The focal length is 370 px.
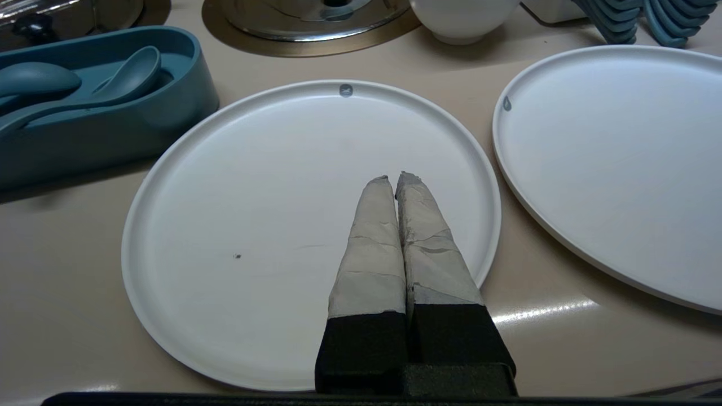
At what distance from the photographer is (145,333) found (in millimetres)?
211

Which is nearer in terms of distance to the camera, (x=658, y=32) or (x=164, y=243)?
(x=164, y=243)

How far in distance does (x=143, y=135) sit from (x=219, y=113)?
60 millimetres

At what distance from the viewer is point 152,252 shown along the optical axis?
0.779 ft

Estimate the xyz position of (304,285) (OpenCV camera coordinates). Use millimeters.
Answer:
(-31, 43, 214)

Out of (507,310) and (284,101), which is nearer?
(507,310)

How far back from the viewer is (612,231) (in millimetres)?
216

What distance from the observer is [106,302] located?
22.6 centimetres

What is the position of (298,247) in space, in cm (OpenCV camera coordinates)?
(-3.8, 2.3, 23.0)

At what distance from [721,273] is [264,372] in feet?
0.82

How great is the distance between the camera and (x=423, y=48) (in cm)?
36.0

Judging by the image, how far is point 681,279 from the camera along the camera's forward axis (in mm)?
197

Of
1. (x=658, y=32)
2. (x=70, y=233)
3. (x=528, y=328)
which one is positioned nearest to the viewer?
(x=528, y=328)

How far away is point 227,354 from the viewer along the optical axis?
19.2cm

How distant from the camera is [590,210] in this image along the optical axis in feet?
0.74

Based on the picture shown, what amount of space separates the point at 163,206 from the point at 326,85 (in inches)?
6.42

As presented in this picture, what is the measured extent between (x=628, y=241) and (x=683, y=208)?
1.89 inches

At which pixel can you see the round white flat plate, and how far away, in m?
[242, 186], 0.267 m
